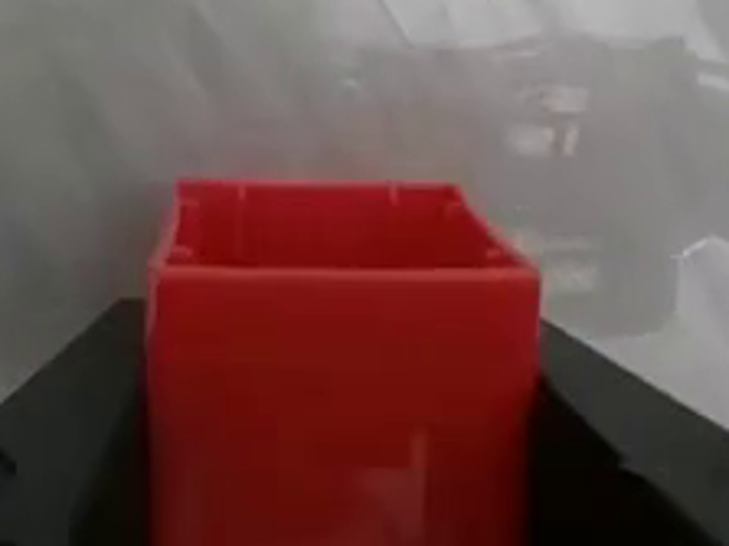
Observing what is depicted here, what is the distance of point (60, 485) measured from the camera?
0.064 metres

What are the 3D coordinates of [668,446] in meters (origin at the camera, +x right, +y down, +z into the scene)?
(0.020, 0.011, 0.075)

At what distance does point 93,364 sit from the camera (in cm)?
8.2

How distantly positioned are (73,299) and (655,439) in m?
0.066

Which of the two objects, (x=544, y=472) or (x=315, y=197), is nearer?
(x=544, y=472)

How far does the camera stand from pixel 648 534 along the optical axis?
73mm

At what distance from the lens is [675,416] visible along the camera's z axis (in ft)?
0.262

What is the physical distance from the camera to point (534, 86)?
0.118 meters

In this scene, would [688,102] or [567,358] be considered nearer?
[567,358]

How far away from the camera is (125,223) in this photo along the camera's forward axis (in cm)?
11.5

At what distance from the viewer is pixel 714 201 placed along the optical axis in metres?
0.126

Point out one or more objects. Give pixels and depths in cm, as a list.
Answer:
- red block (344,446): 8.2 cm

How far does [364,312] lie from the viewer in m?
0.079

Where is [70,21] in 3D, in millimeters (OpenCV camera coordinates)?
(-31, -27, 108)

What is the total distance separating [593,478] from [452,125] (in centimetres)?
5.0

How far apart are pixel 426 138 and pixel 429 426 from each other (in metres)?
0.044

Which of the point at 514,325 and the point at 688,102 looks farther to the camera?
the point at 688,102

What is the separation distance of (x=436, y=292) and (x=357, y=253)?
3.3cm
